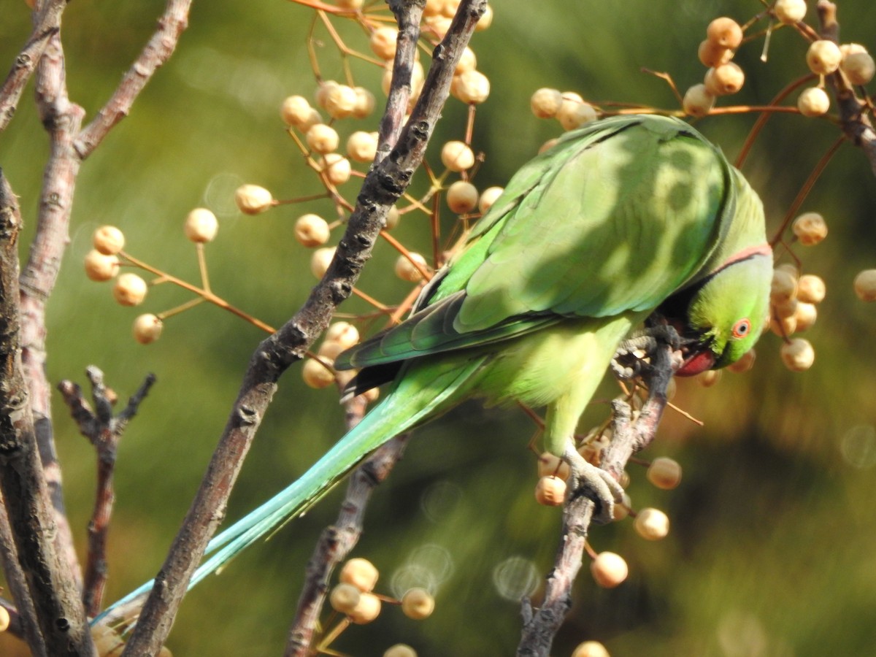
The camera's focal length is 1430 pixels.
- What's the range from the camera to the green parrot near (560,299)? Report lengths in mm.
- 590 mm
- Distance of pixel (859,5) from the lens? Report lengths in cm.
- 61 cm
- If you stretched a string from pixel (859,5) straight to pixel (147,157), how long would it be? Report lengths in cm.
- 32 cm
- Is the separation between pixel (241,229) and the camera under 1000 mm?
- yes
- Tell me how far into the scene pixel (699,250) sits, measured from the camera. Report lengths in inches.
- 25 in
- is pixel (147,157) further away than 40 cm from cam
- yes
